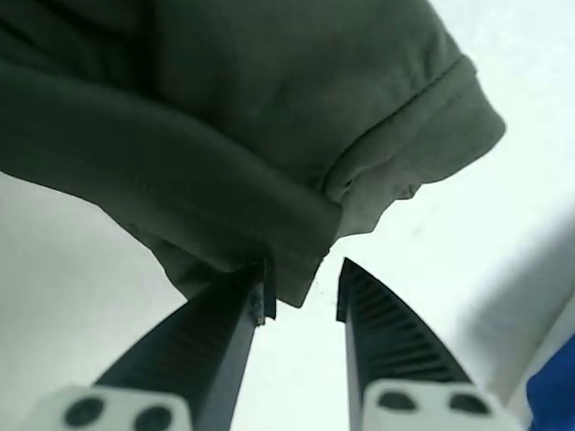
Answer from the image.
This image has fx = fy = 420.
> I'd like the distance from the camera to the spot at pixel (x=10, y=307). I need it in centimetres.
17.1 centimetres.
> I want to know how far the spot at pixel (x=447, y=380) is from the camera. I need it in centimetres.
8.1 centimetres.
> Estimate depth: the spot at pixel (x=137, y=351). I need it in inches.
3.6 inches.
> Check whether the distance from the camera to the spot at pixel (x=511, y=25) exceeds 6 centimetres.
Yes.
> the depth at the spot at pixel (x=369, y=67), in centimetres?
12.3 centimetres.
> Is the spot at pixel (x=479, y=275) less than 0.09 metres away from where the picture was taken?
No.
